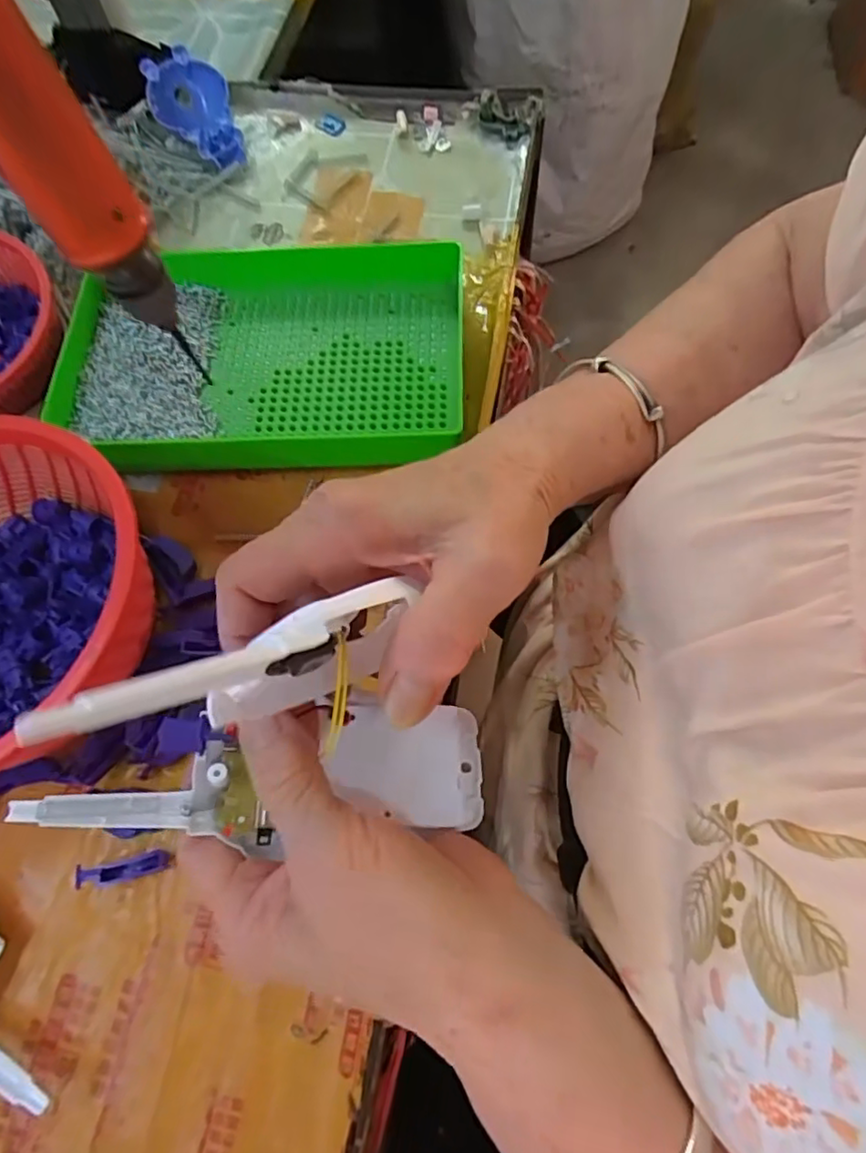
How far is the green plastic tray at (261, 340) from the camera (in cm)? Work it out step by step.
Endpoints: (56, 362), (463, 354)
Actual span ≈ 24.8 cm
Span in the image = √((463 - 56)² + (362 - 354)²) = 407 px
Focal length ≈ 620 px
Distance from the camera = focal length · actual span / span in the image = 620 · 24.8 / 407 = 37.8 cm
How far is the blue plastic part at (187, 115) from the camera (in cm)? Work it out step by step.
Endpoints: (183, 48), (218, 170)
Actual span ≈ 9.8 cm
Span in the image = √((218 - 183)² + (170 - 48)²) = 127 px
Distance from the camera = focal length · actual span / span in the image = 620 · 9.8 / 127 = 47.8 cm
